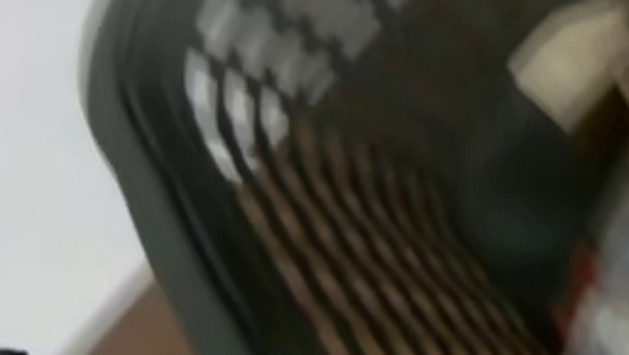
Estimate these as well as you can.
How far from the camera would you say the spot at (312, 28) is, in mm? It's 382 millimetres away.
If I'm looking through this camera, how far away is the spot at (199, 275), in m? 0.263 metres or so.
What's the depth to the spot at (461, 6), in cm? About 42.2 centimetres from the camera.
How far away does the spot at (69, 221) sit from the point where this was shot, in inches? That's 25.1 inches.
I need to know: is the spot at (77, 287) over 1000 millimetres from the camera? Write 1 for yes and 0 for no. 0
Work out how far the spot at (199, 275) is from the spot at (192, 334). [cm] They're about 1.8 centimetres apart.
